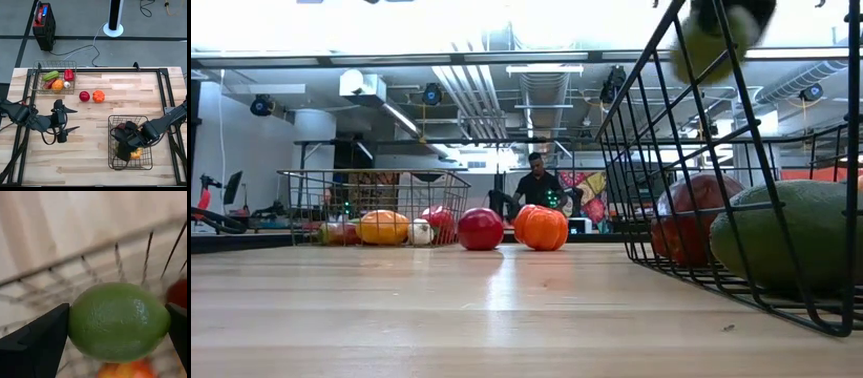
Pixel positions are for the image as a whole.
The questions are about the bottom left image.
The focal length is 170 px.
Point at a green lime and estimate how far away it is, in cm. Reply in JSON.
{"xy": [118, 321], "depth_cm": 8.5}
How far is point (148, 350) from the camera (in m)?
0.089
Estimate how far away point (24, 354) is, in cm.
5.6
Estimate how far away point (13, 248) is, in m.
0.275
